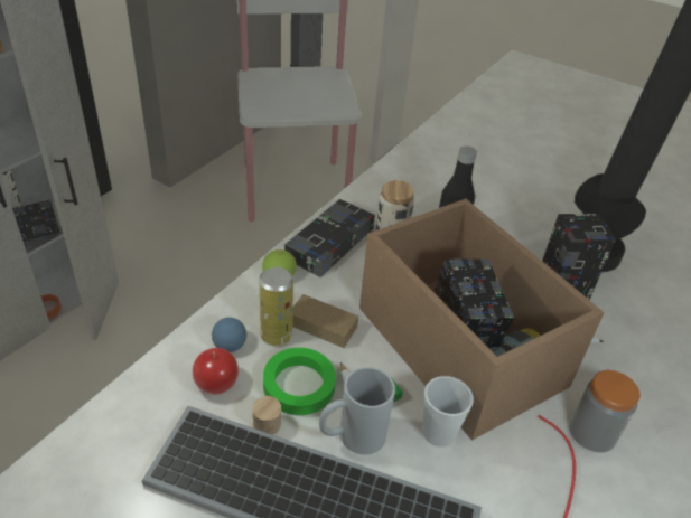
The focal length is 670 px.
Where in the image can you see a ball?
(229, 333)

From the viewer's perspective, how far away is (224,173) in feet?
9.41

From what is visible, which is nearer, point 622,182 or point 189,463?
point 189,463

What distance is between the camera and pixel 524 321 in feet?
3.62

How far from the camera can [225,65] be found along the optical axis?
2734 millimetres

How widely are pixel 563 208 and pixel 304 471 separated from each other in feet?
2.71

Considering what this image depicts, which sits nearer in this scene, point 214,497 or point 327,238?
point 214,497

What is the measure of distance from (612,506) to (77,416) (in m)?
0.76

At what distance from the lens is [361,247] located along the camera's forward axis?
4.241 feet

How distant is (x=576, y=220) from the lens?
1082 mm

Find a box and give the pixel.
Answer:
[329, 236]

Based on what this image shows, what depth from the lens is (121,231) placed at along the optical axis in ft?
8.34

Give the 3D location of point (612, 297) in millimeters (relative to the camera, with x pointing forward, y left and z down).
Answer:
(1237, -480, 68)

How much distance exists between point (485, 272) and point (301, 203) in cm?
177.7

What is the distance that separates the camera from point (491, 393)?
0.92 m

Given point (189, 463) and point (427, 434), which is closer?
point (189, 463)

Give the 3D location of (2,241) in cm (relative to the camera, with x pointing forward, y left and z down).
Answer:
(184.8, 97.5, -5.1)

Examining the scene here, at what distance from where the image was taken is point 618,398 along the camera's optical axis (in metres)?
0.92

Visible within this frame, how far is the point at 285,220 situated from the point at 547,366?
179.0 cm
